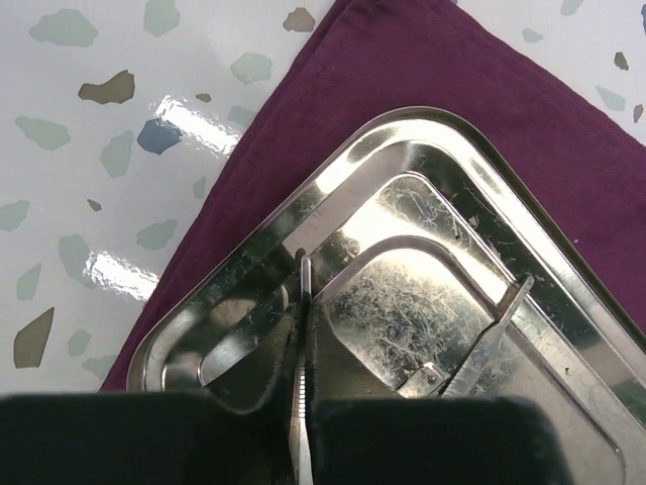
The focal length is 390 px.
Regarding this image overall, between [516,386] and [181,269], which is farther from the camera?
[516,386]

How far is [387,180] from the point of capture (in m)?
0.15

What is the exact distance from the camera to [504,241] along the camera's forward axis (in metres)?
0.15

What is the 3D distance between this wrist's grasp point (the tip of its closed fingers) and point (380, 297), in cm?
2.9

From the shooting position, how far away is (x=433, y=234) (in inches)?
6.02

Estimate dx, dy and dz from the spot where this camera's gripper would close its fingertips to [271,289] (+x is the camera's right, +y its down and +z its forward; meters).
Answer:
(-0.014, -0.008, 0.001)

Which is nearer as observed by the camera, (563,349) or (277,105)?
(277,105)

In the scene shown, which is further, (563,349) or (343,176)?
(563,349)

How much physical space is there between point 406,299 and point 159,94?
0.388ft

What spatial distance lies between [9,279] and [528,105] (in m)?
0.20

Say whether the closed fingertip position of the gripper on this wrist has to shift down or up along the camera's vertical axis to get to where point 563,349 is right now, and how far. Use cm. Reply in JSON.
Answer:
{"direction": "down", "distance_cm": 2.0}

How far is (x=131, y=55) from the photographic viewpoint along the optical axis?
135mm

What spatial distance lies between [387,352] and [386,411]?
0.426 ft

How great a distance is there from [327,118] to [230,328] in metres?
0.09

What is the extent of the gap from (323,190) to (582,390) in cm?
14.3

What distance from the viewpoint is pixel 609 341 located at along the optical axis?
0.17 meters

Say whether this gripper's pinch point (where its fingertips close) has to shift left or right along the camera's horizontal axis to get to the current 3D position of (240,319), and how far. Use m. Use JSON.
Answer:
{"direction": "left", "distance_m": 0.026}

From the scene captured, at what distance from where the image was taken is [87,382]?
150mm

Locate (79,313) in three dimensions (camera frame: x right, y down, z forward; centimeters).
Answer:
(-9.4, 2.5, 14.6)

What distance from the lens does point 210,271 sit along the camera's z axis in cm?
14.4

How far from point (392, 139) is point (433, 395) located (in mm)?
105

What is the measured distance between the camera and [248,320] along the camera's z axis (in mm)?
150

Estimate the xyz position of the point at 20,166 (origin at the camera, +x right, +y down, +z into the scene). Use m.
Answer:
(-0.108, -0.028, 0.136)

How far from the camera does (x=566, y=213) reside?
15.7 cm

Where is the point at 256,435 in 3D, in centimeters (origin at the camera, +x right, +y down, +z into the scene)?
(-0.8, 2.2, 4.5)
